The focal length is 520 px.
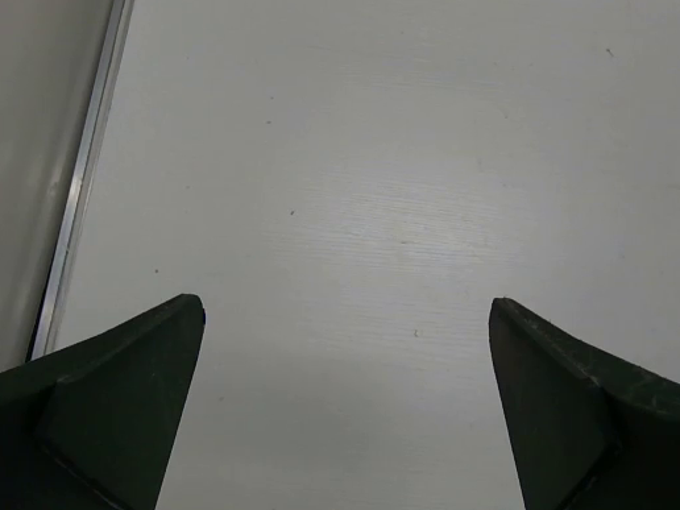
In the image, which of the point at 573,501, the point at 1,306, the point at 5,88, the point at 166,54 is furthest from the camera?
the point at 166,54

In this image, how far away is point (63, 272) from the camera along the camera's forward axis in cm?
49.4

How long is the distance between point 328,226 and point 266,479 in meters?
0.23

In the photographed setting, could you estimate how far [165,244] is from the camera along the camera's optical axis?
19.43 inches

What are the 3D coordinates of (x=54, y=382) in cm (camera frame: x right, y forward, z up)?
(-4.7, 8.7, -2.1)

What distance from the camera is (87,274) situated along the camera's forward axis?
1.605 ft

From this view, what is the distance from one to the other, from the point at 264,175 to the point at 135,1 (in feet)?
0.78

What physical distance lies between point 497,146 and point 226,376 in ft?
1.12

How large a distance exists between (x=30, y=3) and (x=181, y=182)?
20.1 centimetres

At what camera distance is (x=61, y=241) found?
50.5 centimetres

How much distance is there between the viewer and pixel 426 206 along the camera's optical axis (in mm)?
499

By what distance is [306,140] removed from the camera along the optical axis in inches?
20.21

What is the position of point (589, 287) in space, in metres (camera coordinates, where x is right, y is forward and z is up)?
(0.238, 0.483, -0.031)

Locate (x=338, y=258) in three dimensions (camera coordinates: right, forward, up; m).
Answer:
(-0.001, 0.489, -0.004)

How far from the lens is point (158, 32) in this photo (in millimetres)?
539

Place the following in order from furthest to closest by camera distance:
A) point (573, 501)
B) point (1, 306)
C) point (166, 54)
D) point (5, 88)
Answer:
point (166, 54)
point (1, 306)
point (5, 88)
point (573, 501)

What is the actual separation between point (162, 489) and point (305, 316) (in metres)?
0.19

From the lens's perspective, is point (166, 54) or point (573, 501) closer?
point (573, 501)

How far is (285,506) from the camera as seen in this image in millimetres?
447

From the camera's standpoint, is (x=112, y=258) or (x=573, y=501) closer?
(x=573, y=501)

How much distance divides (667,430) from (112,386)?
3.67 inches

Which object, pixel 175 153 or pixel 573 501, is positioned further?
pixel 175 153

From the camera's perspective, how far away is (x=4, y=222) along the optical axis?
46.8 cm
